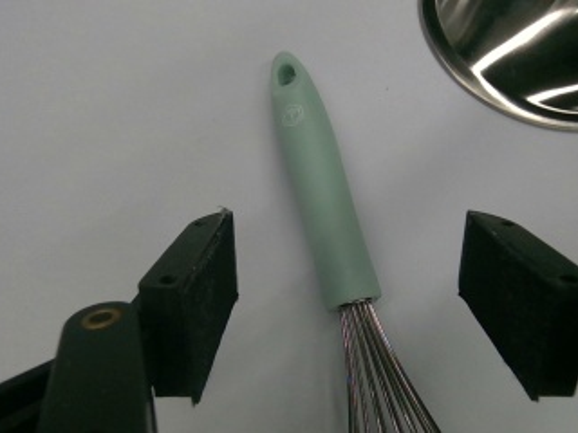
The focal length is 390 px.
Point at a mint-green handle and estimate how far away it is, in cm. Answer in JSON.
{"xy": [304, 130], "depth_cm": 16.6}
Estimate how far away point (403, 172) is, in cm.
18.4
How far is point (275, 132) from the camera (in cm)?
19.1
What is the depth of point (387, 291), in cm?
16.8
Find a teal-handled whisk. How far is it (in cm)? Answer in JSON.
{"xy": [387, 410], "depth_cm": 13.2}
